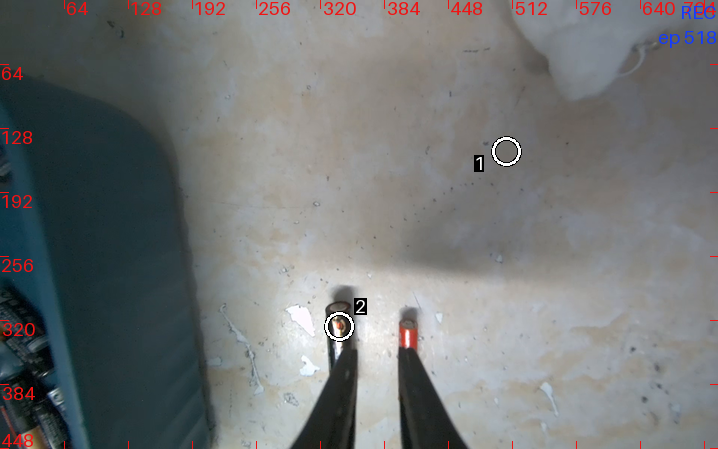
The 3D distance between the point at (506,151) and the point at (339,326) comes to 117 millimeters.
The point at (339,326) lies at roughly 129 millimeters from the camera.
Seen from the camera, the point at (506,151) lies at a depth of 125 millimeters.
